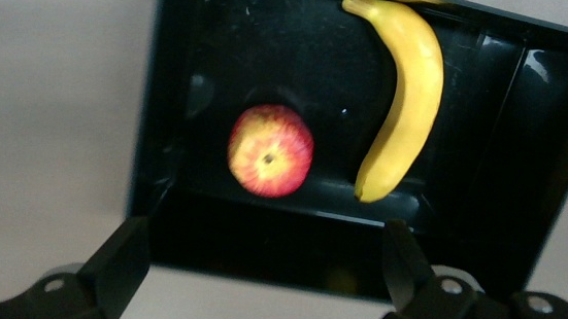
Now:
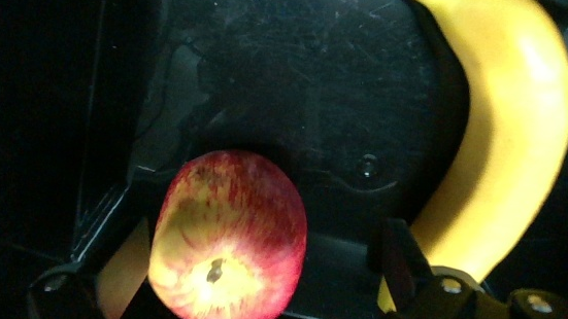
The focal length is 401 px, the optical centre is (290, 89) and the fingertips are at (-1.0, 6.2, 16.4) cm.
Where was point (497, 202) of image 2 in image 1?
[411, 121]
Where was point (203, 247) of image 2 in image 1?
[263, 145]
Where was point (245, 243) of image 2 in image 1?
[283, 141]
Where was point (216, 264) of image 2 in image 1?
[270, 154]
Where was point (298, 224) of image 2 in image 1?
[308, 135]
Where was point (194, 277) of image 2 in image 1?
[258, 161]
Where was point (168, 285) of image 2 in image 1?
[246, 166]
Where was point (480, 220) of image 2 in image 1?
[404, 132]
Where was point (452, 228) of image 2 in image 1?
[389, 140]
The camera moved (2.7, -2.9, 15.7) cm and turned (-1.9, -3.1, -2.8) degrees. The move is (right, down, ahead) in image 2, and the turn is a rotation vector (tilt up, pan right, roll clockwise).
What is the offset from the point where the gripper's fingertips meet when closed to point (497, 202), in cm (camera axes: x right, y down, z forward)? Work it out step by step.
Match in image 1: (411, 121)
Lens distortion: small
Corrected for the turn = (411, 121) rotated by (1.9, 3.1, 2.8) degrees = (433, 115)
Shift in y = 115 − 202 = -87 px
Pixels from centre = 115 − 89 = 26 px
Depth = (focal length × move down − pixels from centre × move ahead) ÷ shift = (401 × (-2.9) − 26 × 15.7) ÷ (-87) = (-1162.9 − 408.2) ÷ (-87) = -1571.1 ÷ (-87) = 18.1 cm
Right of the camera = (x − centre x) × depth ÷ focal length = (497 − 290) × 18.1 ÷ 401 = 9.3 cm
Down from the camera = (y − centre y) × depth ÷ focal length = (202 − 89) × 18.1 ÷ 401 = 5.1 cm
From the fingertips = (right, down, depth) − fingertips = (9.3, 5.1, 18.1) − (-1.0, 6.2, 16.4) = (10.3, -1.1, 1.7) cm
Between the fingers? no
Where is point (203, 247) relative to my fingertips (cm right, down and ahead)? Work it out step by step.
Match in image 1: (263, 145)
Lens distortion: small
Corrected for the turn = (263, 145) rotated by (1.9, 3.1, 2.8) degrees = (282, 131)
Shift in y = 131 − 247 = -116 px
Pixels from centre = 131 − 89 = 42 px
Depth = (focal length × move down − pixels from centre × move ahead) ÷ shift = (401 × (-2.9) − 42 × 15.7) ÷ (-116) = (-1162.9 − 659.4) ÷ (-116) = -1822.3 ÷ (-116) = 15.7 cm
Right of the camera = (x − centre x) × depth ÷ focal length = (203 − 290) × 15.7 ÷ 401 = -3.4 cm
Down from the camera = (y − centre y) × depth ÷ focal length = (247 − 89) × 15.7 ÷ 401 = 6.2 cm
From the fingertips = (right, down, depth) − fingertips = (-3.4, 6.2, 15.7) − (-1.0, 6.2, 16.4) = (-2.4, 0.0, -0.7) cm
Between the fingers? maybe
